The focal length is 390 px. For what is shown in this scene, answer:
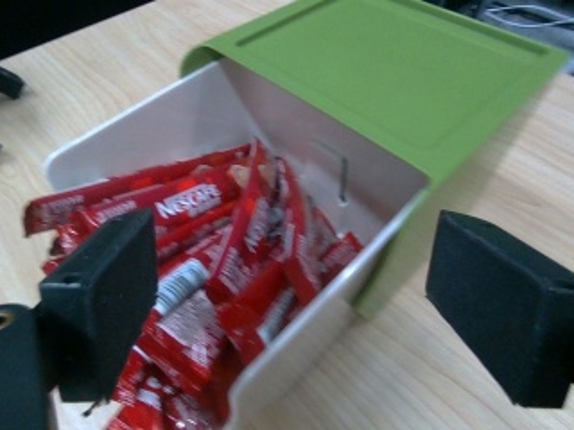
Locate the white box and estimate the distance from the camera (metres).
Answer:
(142, 117), 0.194 metres

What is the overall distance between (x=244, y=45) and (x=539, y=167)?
266mm

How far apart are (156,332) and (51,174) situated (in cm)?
9.6

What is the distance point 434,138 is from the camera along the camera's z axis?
0.162 meters

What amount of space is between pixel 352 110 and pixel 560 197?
0.236 meters

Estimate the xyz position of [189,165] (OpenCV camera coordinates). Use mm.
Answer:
(-57, -29, 224)

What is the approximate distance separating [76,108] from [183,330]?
12.99 inches

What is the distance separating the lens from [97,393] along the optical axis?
2.58 inches

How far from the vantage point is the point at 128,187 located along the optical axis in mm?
196

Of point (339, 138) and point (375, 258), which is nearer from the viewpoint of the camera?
point (375, 258)

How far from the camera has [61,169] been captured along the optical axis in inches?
6.89

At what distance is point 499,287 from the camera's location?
0.078 metres

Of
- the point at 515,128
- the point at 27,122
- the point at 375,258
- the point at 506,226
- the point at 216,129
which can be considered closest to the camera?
the point at 375,258

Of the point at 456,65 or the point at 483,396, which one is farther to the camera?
the point at 483,396

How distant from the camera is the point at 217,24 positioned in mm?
484

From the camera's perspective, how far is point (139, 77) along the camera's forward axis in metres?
0.408

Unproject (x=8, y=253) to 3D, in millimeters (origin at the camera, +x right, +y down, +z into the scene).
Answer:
(-204, 28, 267)

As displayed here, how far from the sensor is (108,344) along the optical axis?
6.9 centimetres
